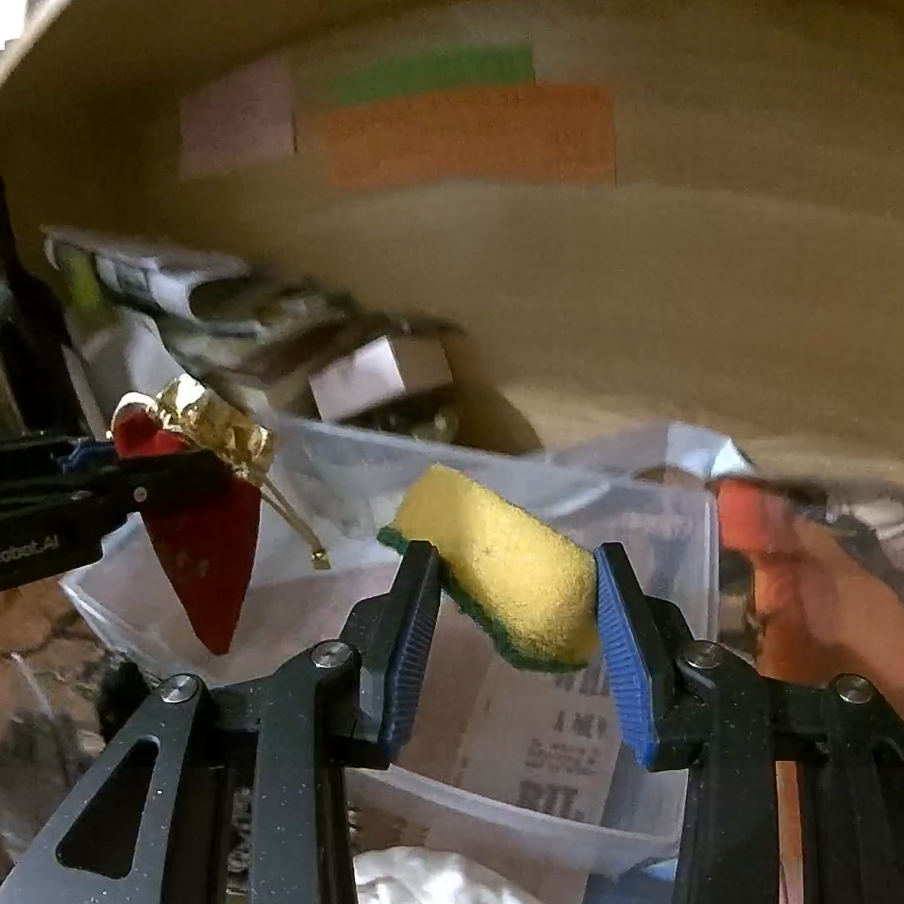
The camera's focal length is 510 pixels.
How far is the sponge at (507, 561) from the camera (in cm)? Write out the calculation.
Physical size ≈ 2.8 cm
Opposite edges: (470, 616), (536, 520)
Size in pixels = √((536 - 470)² + (616 - 520)²) = 116 px
Depth = focal length · physical size / size in pixels = 510 · 2.8 / 116 = 12.3 cm
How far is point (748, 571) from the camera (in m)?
0.272
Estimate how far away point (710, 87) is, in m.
0.223
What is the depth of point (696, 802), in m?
0.048
